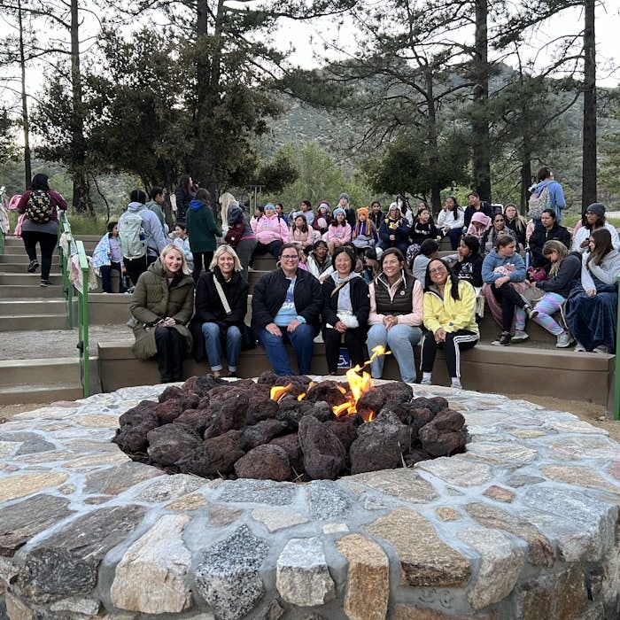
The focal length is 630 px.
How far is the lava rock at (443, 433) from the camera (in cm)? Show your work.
Edge pixels: (419, 433), (467, 433)
Physical span ≈ 24.0 cm
Apparent span = 467 − 419 = 48 px
Distance = focal length × physical span / apparent span = 630 × 24.0 / 48 = 315.0 cm
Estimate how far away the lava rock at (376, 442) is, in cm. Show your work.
Edge pixels: (383, 409), (383, 470)
Physical span ≈ 28.0 cm
Apparent span = 470 − 409 = 61 px
Distance = focal length × physical span / apparent span = 630 × 28.0 / 61 = 289.2 cm
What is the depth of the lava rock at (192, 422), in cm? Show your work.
Edge pixels: (174, 420), (203, 434)
Physical span ≈ 17.5 cm
Apparent span = √((203 − 174)² + (434 − 420)²) = 32 px
Distance = focal length × physical span / apparent span = 630 × 17.5 / 32 = 344.5 cm
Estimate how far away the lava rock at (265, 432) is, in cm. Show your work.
Edge pixels: (243, 439), (287, 423)
Physical span ≈ 22.9 cm
Apparent span = √((287 − 243)² + (439 − 423)²) = 47 px
Distance = focal length × physical span / apparent span = 630 × 22.9 / 47 = 307.0 cm
